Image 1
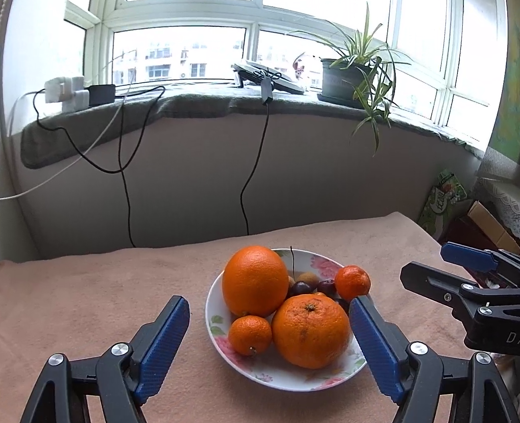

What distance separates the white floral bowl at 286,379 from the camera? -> around 16.8 centimeters
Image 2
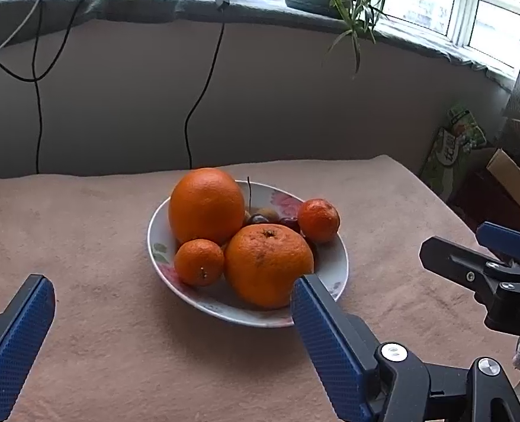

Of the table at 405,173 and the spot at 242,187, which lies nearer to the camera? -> the spot at 242,187
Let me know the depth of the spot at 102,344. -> around 23.1 centimeters
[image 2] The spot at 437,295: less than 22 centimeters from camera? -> no
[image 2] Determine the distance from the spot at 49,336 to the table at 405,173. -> around 54.1 centimeters
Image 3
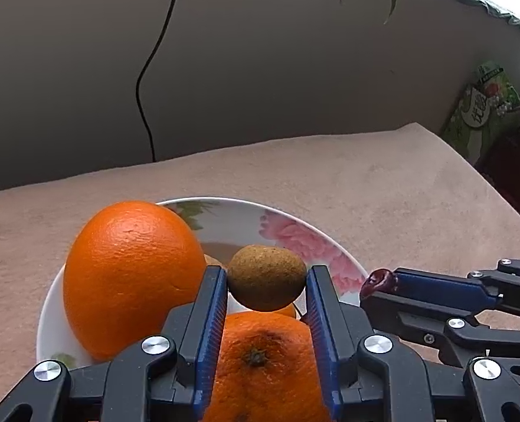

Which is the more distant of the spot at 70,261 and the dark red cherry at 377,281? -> the dark red cherry at 377,281
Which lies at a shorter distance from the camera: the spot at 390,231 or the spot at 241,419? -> the spot at 241,419
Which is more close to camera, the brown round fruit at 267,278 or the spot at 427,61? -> the brown round fruit at 267,278
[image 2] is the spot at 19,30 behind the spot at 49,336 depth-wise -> yes
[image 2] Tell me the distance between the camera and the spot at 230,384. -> around 23.3 centimeters
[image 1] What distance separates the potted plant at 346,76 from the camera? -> around 48.0 centimeters
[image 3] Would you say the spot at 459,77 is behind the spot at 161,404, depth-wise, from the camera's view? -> yes
